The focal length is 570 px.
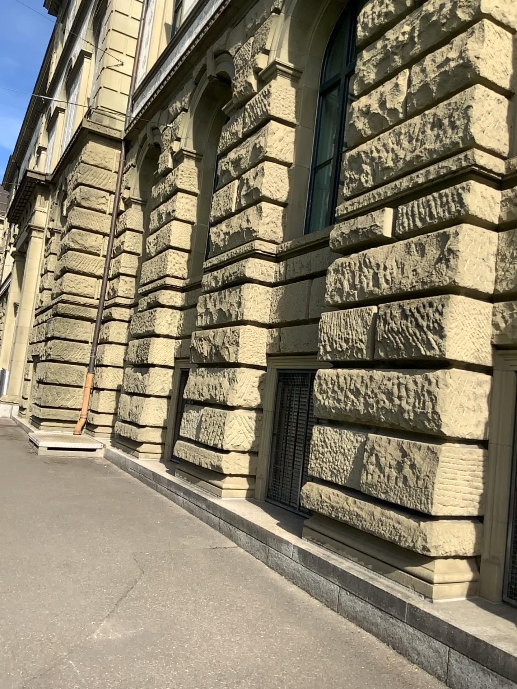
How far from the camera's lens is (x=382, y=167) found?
489cm

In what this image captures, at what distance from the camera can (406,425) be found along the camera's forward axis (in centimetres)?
407

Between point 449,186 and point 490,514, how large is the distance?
7.69ft

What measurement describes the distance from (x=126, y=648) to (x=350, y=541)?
1948 millimetres

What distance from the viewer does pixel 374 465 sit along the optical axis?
428cm

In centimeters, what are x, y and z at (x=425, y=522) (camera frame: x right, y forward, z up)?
(111, 380, -123)

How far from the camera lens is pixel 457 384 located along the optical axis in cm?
388

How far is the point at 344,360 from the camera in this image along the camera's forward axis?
4805 mm

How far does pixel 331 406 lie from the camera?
4.92 m

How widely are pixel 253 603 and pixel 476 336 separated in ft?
8.04

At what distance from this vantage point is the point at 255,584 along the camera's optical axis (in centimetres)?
442

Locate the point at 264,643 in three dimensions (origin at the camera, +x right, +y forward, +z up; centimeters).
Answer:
(4, 352, -188)

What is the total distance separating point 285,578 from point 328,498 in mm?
725

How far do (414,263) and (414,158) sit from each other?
0.91 m

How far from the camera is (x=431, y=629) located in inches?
136

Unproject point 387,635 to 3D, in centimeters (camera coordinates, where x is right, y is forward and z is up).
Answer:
(84, 370, -193)

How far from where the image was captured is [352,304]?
15.8 feet
